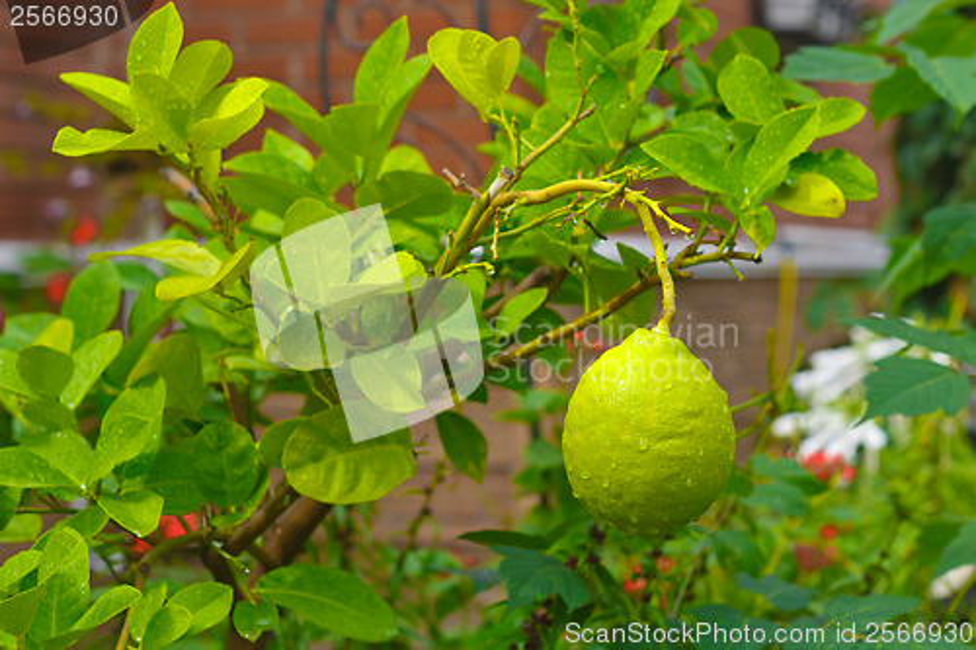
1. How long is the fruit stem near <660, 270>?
Around 5.2 cm long.
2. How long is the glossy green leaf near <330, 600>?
Around 6.4 cm long.
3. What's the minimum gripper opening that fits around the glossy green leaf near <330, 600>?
roughly 2.7 cm
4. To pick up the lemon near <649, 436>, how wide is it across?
That'd be about 6.7 cm.
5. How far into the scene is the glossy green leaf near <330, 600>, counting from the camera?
Depth: 63.7 cm.
